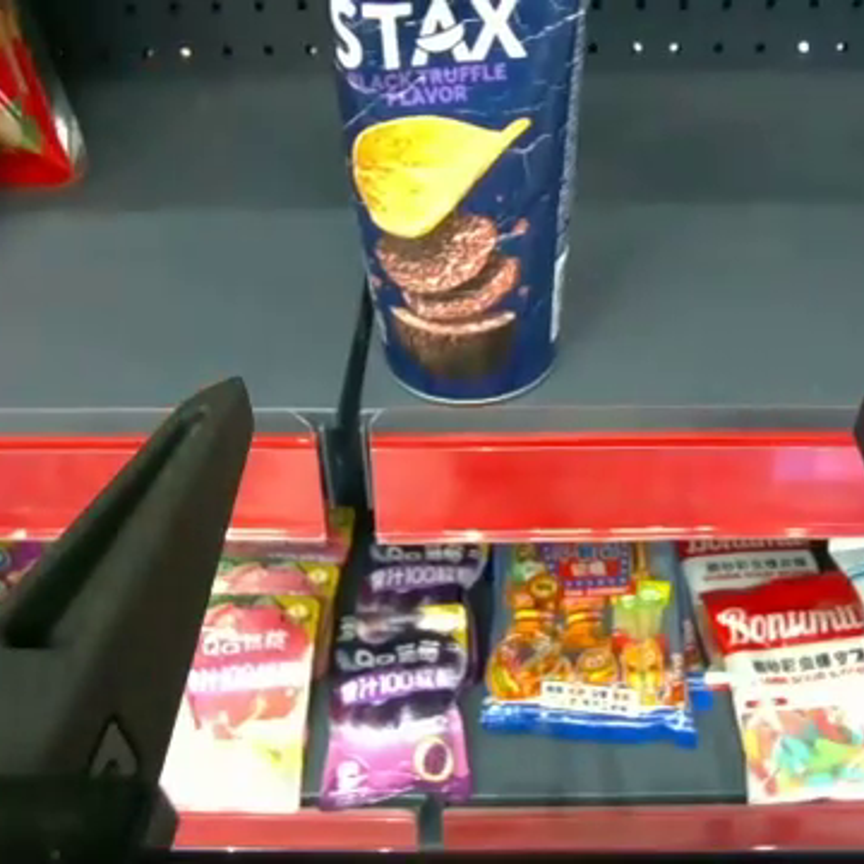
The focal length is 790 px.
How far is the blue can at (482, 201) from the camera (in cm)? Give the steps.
True span ≈ 6.4 cm
Edge pixels: (356, 201), (567, 201)
Span in pixels = 567 - 356 = 211 px
Distance = focal length · true span / span in pixels = 790 · 6.4 / 211 = 24.0 cm
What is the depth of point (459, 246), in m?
0.234
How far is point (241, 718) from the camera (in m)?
0.615
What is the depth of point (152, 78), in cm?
46.9
